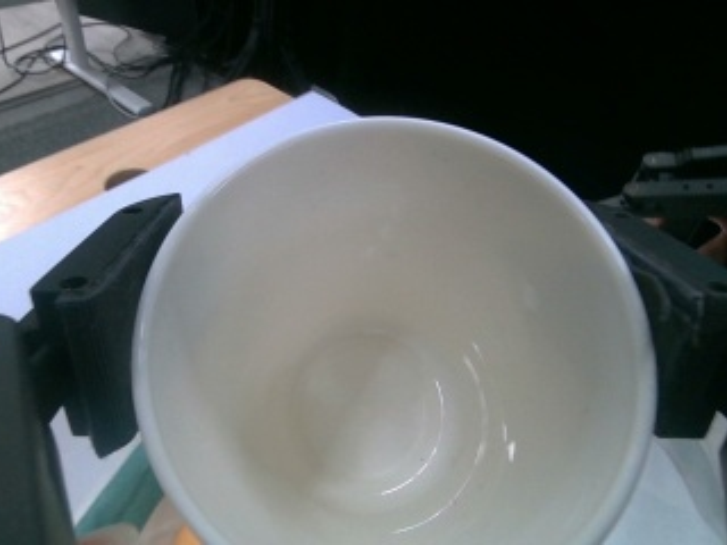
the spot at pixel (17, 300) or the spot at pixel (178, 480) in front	the spot at pixel (178, 480)
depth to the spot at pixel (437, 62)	47.1 inches
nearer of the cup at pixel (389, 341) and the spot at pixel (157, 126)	the cup at pixel (389, 341)
